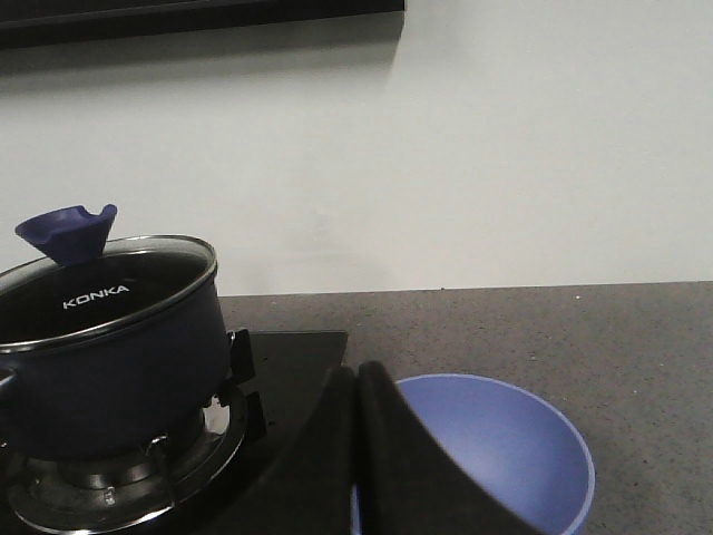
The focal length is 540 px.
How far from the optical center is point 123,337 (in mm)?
315

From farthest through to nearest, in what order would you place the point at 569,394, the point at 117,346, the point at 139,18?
the point at 139,18 → the point at 569,394 → the point at 117,346

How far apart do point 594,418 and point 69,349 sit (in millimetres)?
368

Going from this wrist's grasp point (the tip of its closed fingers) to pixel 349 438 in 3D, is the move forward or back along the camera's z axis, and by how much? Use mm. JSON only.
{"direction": "back", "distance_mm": 33}

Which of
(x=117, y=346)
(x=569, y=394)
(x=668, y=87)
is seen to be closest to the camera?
(x=117, y=346)

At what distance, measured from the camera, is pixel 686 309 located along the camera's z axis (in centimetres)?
55.3

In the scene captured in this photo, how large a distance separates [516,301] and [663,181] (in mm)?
201

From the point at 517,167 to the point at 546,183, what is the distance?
1.45 inches

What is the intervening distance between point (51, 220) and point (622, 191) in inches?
21.37

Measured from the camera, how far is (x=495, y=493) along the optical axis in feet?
1.151

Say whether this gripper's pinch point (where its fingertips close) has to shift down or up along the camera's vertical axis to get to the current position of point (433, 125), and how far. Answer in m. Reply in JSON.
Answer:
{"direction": "up", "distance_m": 0.171}

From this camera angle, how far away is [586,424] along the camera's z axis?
41.9 cm

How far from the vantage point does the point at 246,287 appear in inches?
26.97

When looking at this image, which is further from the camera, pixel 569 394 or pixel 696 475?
pixel 569 394

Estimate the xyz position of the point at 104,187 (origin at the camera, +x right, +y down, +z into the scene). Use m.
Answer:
(-0.302, -0.080, 0.645)

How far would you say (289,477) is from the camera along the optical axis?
7.3cm

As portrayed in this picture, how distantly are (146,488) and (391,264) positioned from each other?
36.4 cm

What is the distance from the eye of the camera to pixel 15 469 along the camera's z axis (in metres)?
0.403

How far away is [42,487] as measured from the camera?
1.273 feet

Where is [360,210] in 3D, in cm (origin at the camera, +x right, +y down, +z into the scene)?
(-0.1, -5.3, 63.1)

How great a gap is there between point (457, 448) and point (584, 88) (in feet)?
1.282

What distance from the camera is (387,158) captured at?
0.604 m

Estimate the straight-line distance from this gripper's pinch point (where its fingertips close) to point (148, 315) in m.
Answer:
0.240

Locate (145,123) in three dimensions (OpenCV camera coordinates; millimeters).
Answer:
(-239, -147, 610)

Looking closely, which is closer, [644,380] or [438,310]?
[644,380]

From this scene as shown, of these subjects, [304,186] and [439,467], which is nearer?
[439,467]

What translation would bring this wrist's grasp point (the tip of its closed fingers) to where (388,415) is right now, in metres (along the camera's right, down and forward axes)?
(0.004, -0.006, -0.028)
